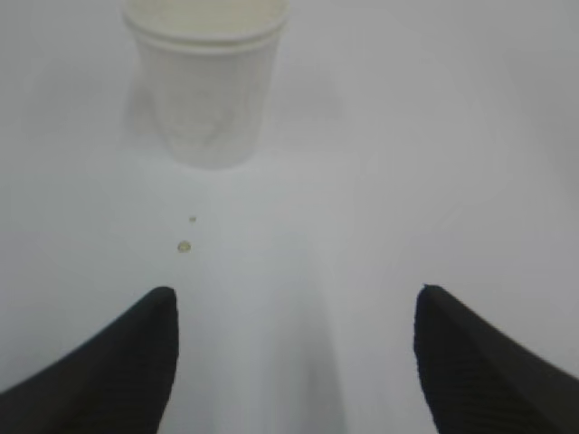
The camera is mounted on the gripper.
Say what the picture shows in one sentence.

The picture shows a robot gripper's dark fingers over a light grey surface, with a pale cup-like object partly visible at the top left.

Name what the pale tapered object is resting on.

A plain light grey surface

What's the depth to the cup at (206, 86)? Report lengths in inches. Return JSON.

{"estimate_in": 7.9}

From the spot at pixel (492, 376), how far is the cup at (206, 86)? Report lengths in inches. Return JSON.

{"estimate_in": 6.5}

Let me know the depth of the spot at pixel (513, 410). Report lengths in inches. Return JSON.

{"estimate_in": 2.9}

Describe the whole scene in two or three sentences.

A pale, tapered object that looks like a cup stands on a plain light grey surface, with its upper part cut off by the top of the photo. Two small dark specks are on the surface in front of it. Two dark gripper fingers reach in from the bottom left and bottom right corners.

